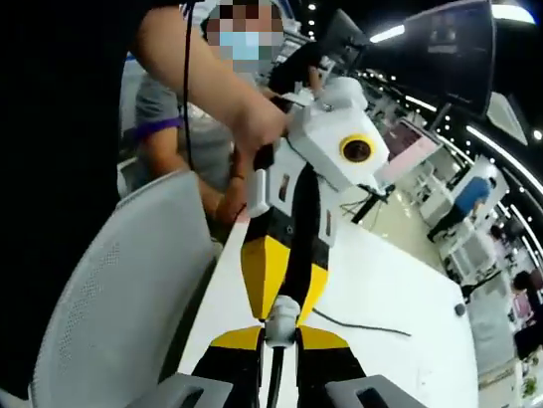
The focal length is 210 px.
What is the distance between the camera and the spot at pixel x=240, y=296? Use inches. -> It's about 13.4 inches away.
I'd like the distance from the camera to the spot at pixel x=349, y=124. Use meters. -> About 0.131 meters from the camera.
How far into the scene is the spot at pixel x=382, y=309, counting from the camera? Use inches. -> The spot at pixel x=382, y=309 sits about 17.3 inches away.
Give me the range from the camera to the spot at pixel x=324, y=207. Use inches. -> The camera is 6.8 inches from the spot at pixel x=324, y=207.
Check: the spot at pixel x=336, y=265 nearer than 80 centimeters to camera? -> Yes
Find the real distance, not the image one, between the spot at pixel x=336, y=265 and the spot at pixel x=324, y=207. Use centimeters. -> Estimated: 37.2 centimeters.
